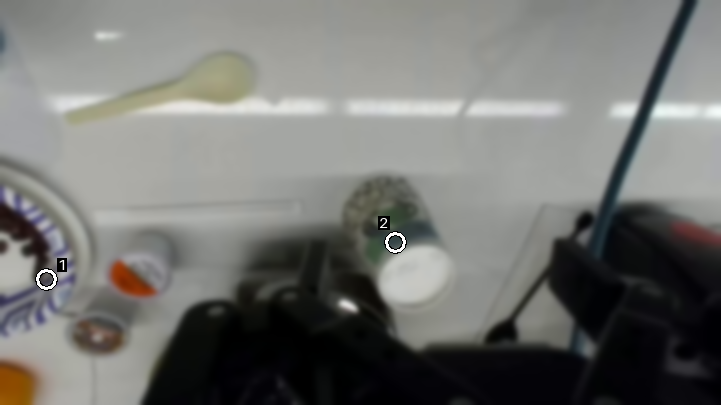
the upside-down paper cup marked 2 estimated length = 13.1 centimetres
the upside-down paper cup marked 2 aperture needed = 6.7 centimetres
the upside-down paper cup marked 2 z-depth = 30.9 centimetres
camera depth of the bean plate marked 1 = 35.9 centimetres
